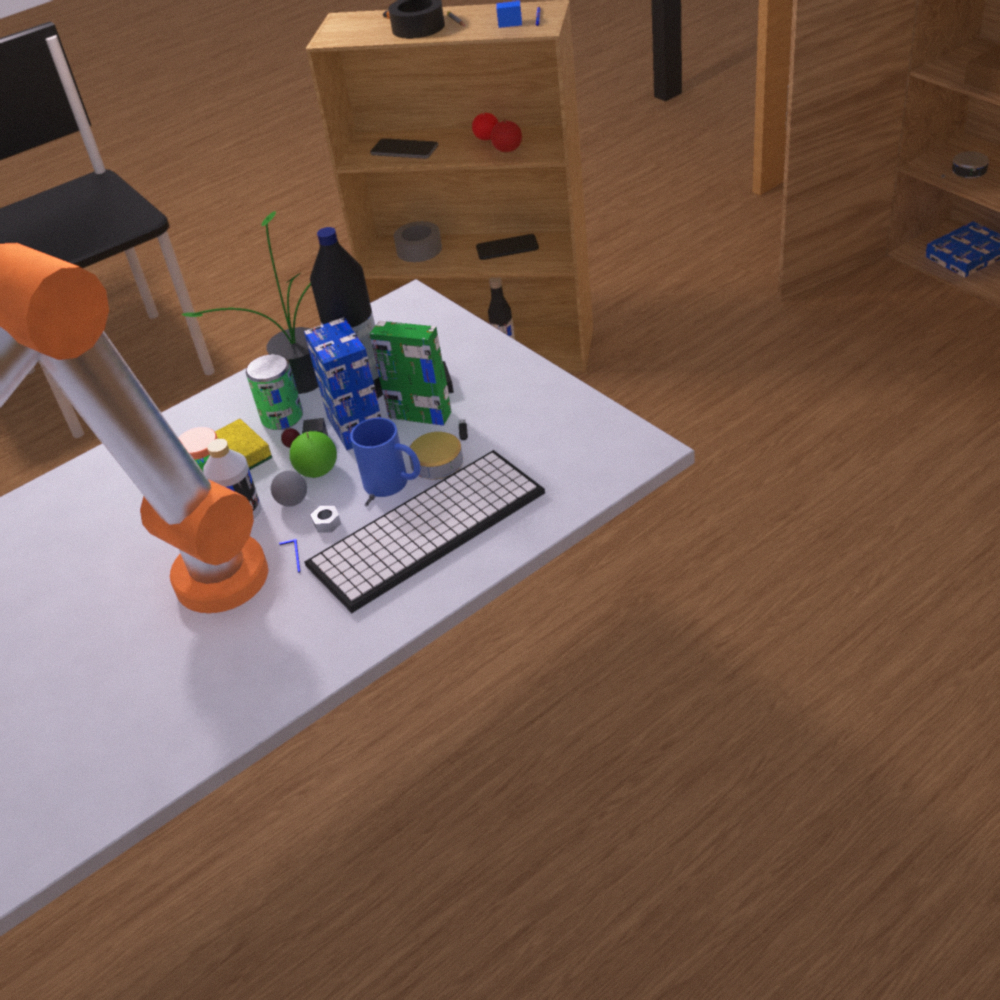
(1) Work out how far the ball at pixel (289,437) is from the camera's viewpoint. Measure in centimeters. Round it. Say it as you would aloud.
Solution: one hundred ninety-seven centimetres
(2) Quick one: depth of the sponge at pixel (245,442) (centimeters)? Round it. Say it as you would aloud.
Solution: one hundred ninety-seven centimetres
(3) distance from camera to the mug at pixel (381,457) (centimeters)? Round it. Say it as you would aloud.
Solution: one hundred eighty-three centimetres
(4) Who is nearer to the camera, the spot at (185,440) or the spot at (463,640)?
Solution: the spot at (185,440)
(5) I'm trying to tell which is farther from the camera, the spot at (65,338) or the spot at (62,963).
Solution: the spot at (62,963)
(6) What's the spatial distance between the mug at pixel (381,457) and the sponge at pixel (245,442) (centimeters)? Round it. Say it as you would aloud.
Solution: twenty-eight centimetres
